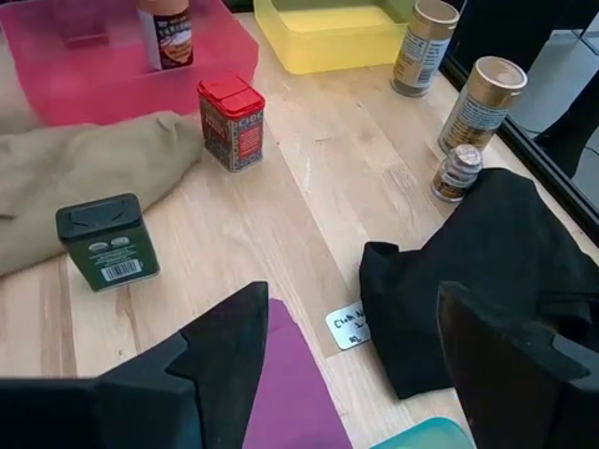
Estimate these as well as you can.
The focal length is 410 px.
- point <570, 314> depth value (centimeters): 35
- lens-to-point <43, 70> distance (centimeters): 52
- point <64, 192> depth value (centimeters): 38
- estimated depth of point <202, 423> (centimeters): 6
